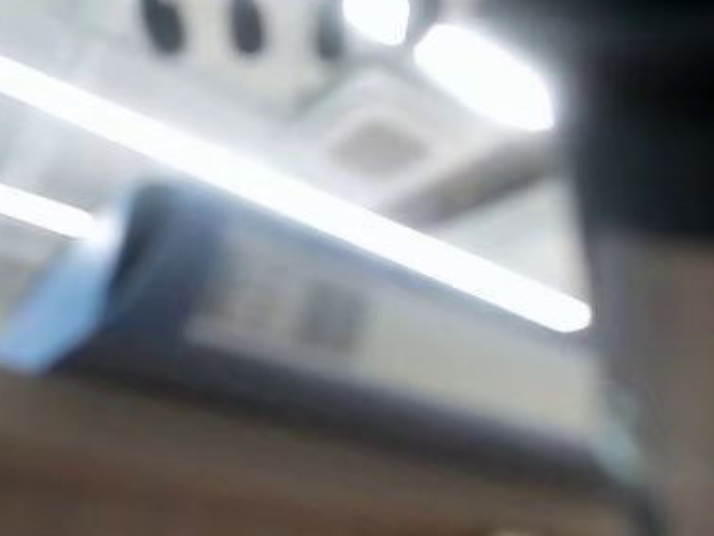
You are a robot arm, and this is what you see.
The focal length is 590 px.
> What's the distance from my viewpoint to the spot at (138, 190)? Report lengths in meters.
0.151
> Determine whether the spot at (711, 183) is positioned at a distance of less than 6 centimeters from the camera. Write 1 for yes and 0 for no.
0
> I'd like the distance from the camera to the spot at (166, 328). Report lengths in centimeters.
14.3
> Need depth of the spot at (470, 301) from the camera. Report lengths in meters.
0.204
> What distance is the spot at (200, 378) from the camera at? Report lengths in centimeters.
15.8
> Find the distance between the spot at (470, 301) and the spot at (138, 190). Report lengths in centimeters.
11.4
